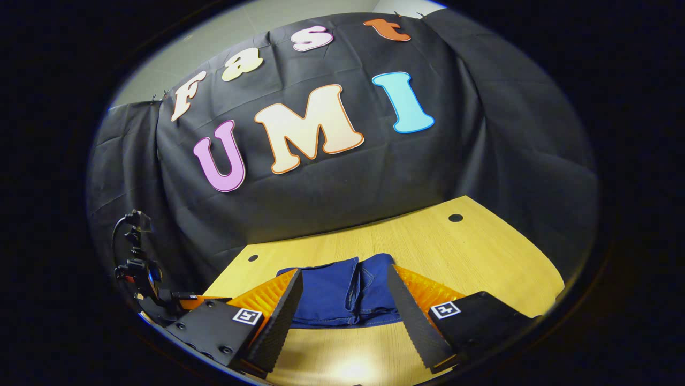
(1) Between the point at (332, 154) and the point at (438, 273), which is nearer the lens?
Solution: The point at (438, 273).
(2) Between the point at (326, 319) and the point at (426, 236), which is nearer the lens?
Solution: The point at (326, 319).
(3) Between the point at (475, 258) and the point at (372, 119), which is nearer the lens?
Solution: The point at (475, 258).
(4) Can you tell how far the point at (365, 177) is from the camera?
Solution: 655 mm.
